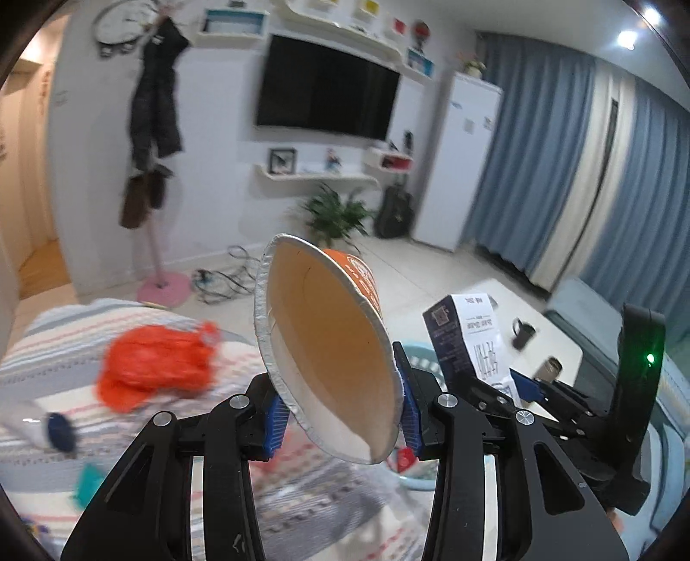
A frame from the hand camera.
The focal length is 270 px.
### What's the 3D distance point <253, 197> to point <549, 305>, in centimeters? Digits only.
196.5

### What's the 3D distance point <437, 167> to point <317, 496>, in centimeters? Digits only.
239.3

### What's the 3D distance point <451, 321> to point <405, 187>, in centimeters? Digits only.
236.7

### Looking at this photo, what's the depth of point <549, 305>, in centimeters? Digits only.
120.8

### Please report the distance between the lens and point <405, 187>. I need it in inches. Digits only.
90.7

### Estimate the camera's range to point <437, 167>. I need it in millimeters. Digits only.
2062

